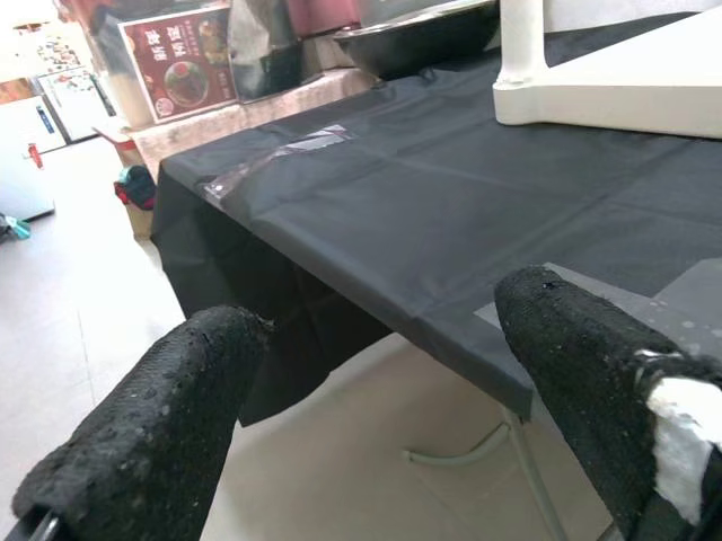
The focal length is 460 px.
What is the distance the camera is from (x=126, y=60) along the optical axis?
898 mm

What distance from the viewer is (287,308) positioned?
2.695 ft

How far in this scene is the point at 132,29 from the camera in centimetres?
87.5

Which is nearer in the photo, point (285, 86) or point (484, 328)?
point (484, 328)

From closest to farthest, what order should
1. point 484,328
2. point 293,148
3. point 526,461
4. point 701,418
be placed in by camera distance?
point 701,418 < point 484,328 < point 293,148 < point 526,461

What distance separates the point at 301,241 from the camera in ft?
1.036

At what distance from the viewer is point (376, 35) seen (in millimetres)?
834

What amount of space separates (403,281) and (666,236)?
5.14 inches

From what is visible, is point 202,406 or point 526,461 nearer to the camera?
point 202,406

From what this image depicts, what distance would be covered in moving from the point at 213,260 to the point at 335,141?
319mm

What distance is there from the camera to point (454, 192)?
0.327m

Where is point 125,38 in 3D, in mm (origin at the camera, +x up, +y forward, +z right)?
(441, 874, -465)

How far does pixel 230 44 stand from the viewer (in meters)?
0.963

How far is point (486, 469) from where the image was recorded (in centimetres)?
85.6

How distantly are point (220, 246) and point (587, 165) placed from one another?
54.3cm

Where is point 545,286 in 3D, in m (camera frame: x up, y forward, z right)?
(-0.003, 0.090, 0.034)

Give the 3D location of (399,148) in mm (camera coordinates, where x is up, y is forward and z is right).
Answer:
(116, 440, 29)

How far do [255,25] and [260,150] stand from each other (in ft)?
1.941

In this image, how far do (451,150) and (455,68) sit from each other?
1.413 ft

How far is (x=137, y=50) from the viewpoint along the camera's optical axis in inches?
35.01

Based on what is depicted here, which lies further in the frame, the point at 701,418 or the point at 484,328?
the point at 484,328

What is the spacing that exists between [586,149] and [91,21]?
0.932 m

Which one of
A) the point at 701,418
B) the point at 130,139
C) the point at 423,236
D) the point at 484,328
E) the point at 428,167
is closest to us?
the point at 701,418
